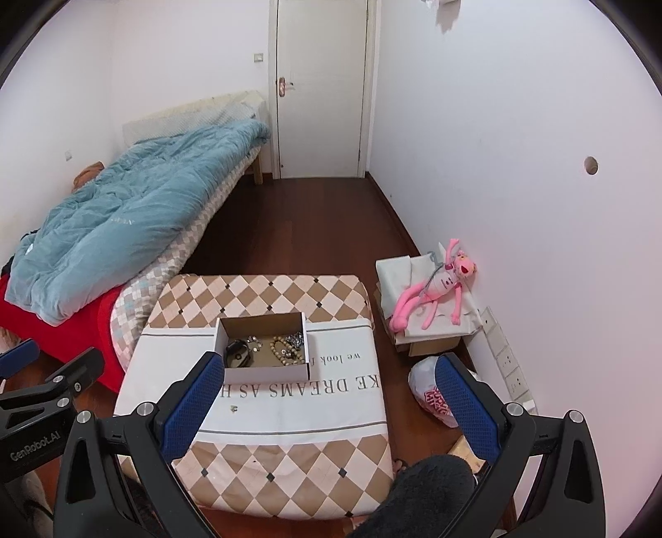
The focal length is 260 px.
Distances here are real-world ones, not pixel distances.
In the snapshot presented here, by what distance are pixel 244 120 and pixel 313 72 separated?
0.773 m

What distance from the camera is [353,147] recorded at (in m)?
2.273

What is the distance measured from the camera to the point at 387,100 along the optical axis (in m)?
1.601

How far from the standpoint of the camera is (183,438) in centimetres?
6.5

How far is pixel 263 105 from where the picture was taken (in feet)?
5.981

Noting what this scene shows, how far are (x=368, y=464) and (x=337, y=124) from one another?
8.202ft

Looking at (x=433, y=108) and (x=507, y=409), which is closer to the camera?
(x=507, y=409)

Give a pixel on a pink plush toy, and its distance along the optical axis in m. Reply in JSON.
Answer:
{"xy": [435, 289], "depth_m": 0.954}

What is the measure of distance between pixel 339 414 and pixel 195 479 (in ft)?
0.991

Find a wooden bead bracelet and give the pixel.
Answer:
[280,351]

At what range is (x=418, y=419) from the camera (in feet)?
2.664

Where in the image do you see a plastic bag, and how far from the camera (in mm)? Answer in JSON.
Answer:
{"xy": [430, 393], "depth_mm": 740}

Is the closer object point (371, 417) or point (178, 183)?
point (371, 417)

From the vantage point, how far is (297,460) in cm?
35.5

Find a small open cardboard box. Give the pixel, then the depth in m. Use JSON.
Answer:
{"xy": [265, 371], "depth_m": 0.427}

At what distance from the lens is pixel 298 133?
6.958 ft

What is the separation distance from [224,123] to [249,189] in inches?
27.42

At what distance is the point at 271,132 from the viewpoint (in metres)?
2.082

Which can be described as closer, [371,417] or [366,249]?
[371,417]

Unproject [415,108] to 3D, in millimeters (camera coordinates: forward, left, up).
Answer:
(1194, -513, 1022)

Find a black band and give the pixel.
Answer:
(237, 351)

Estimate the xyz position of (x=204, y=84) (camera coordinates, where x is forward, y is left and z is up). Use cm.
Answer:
(160.5, 114.1, 181.0)

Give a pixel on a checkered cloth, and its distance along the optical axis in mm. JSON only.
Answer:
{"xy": [290, 476], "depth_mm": 333}
